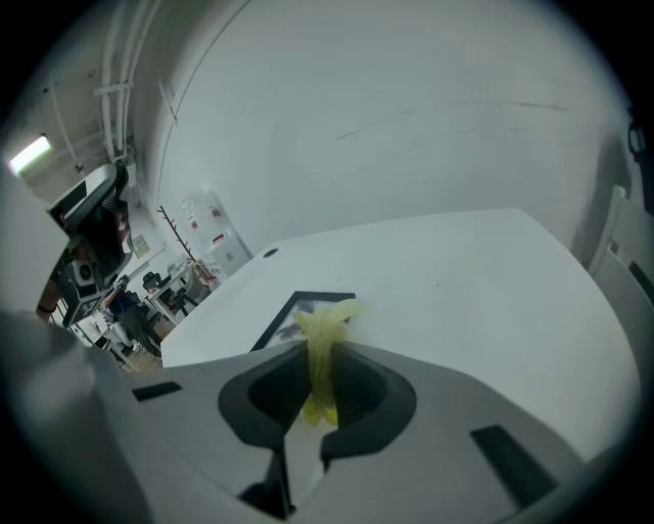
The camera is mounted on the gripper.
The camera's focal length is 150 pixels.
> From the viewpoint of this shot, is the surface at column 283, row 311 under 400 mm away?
yes
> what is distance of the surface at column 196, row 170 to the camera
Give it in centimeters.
99.7 cm
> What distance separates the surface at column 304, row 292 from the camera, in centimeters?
26.5 cm
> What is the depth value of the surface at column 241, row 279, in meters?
0.459 m
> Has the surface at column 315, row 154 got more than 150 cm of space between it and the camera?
no
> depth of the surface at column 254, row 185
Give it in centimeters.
85.7 cm
